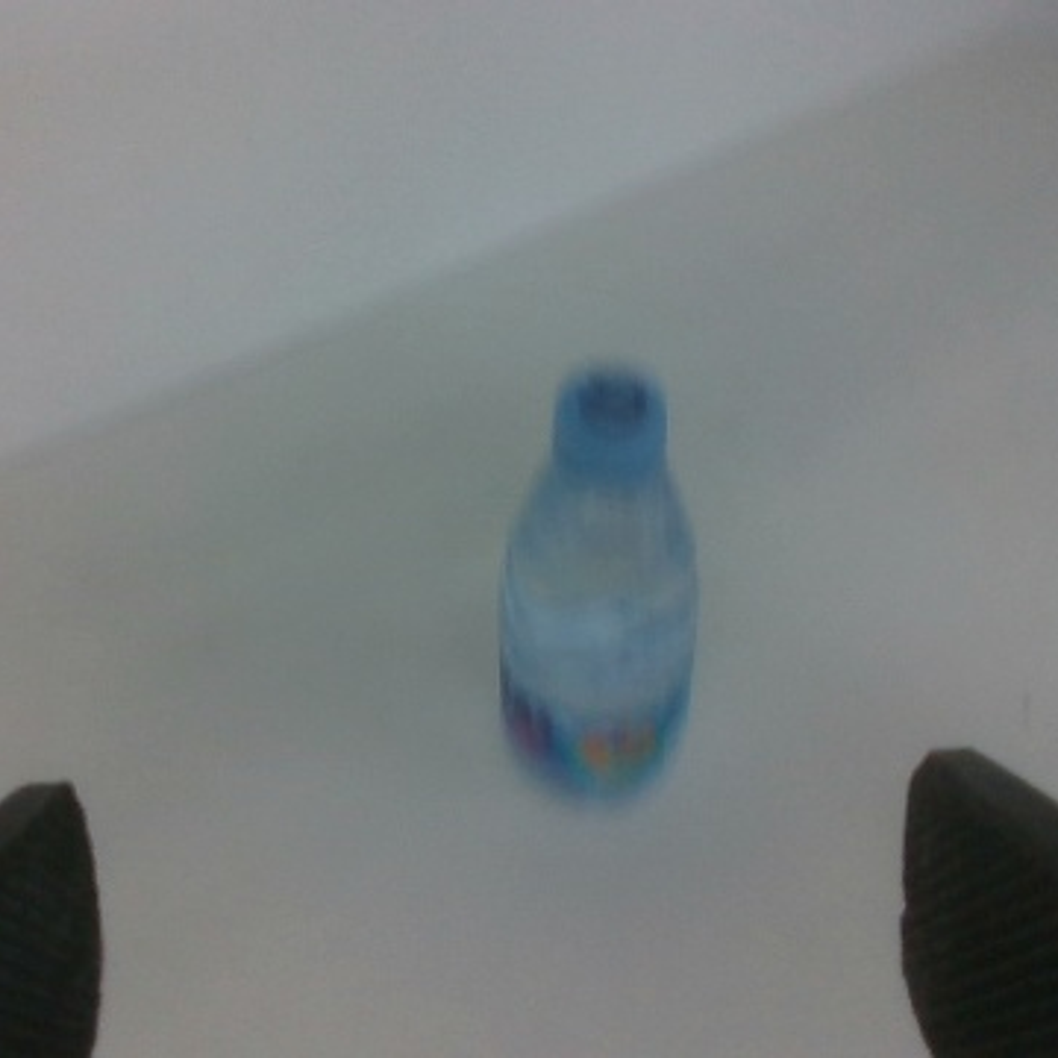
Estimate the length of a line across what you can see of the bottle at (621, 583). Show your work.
Physical size ≈ 5.9 cm
Endpoints: (504, 583), (695, 583)
Apparent size = 695 − 504 = 191 px
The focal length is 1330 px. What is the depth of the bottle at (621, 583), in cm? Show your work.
Distance = focal length × physical size / apparent size = 1330 × 5.9 / 191 = 41.1 cm
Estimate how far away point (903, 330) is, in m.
0.64
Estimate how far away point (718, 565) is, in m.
0.54
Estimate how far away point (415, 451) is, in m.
0.60
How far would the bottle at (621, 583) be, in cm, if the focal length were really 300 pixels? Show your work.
Distance = focal length × physical size / apparent size = 300 × 5.9 / 191 = 9.3 cm
